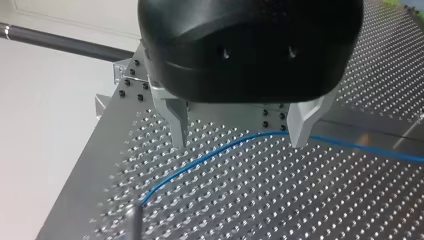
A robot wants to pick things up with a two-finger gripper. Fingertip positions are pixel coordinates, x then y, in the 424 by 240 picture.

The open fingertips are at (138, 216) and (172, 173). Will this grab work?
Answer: Yes

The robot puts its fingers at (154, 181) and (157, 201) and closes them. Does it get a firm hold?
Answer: No

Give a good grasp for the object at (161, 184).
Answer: [[148, 184], [164, 197]]

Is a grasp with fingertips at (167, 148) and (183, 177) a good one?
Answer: No

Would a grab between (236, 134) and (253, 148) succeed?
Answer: Yes

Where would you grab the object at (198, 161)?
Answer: [[226, 139], [236, 153]]

